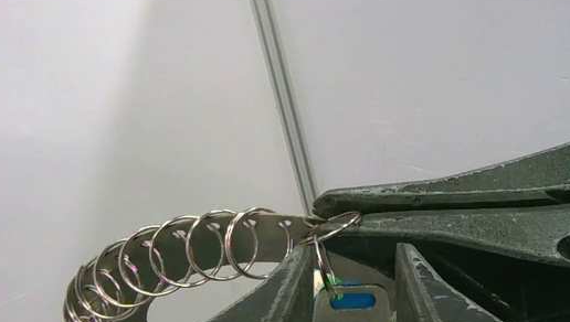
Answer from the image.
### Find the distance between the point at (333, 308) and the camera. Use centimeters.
About 15.2 centimeters

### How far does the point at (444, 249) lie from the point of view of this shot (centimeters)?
About 14.3 centimeters

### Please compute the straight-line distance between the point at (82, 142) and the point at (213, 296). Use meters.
About 0.341 meters

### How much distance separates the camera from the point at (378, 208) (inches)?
About 5.9 inches

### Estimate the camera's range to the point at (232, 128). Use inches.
About 35.7 inches

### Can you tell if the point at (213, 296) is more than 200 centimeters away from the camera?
No

